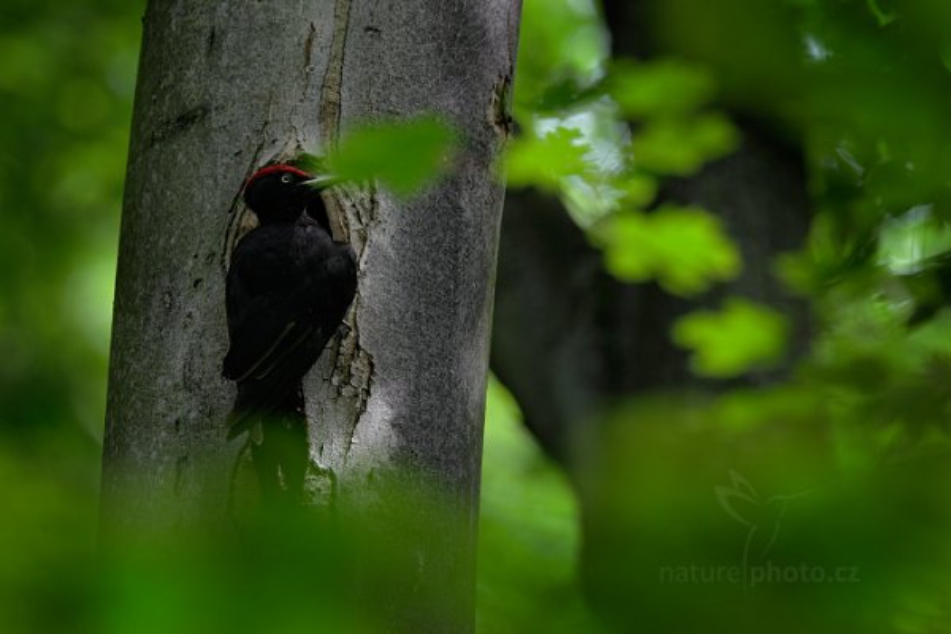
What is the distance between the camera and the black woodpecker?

2.01 m

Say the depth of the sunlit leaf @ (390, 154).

1.34 m

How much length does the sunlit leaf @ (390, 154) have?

0.12 m

